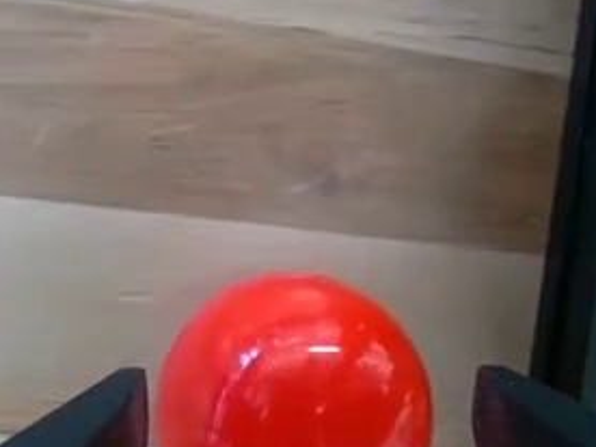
| the spot at 394,307 z-depth | 16.2 cm |
| the spot at 59,435 camera distance | 7.6 cm |
| measured distance the spot at 394,307 to the spot at 543,275 | 3.6 cm |
| the spot at 59,435–the spot at 385,87 distance | 10.9 cm |
